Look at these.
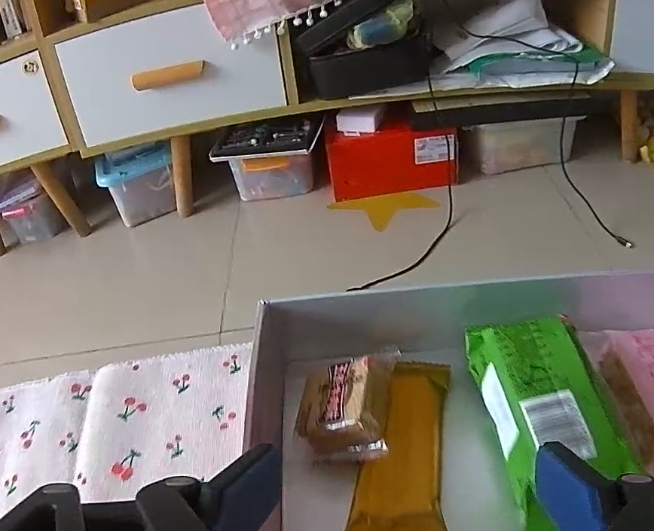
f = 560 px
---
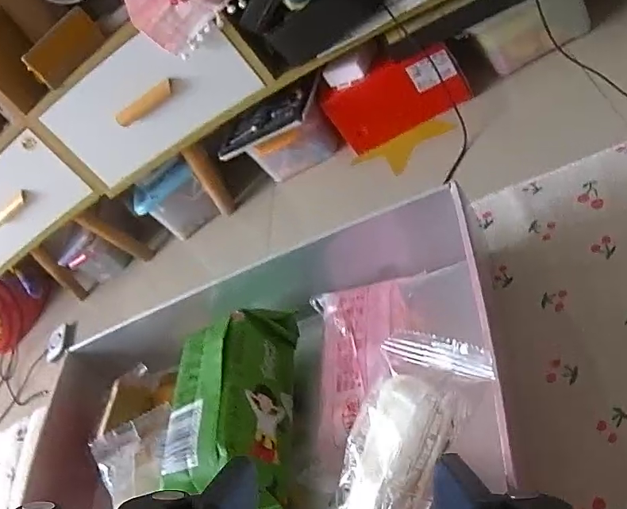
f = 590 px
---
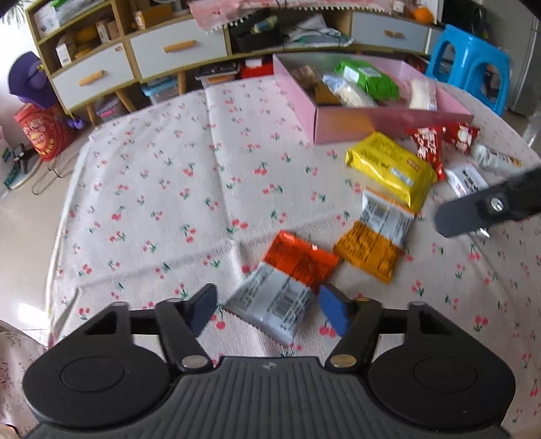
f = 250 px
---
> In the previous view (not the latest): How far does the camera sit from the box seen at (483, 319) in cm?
18.9 centimetres
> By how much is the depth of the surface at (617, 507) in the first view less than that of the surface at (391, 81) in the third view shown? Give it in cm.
19.2 centimetres
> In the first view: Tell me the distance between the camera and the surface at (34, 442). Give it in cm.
27.6 centimetres
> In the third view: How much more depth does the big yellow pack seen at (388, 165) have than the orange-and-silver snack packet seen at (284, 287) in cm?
4.6 centimetres
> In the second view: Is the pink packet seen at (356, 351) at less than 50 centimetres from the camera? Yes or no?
Yes
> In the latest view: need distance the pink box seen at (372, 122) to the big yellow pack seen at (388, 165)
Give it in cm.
6.4 centimetres
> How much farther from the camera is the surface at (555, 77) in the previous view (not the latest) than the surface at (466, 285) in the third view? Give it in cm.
70.1 centimetres
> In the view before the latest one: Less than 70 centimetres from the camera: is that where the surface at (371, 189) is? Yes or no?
No
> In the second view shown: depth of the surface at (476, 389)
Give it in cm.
17.7 centimetres
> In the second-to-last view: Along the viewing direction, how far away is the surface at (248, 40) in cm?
88.4 centimetres
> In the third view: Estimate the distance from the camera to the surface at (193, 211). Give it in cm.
21.5 centimetres
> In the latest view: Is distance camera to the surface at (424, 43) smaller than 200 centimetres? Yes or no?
Yes
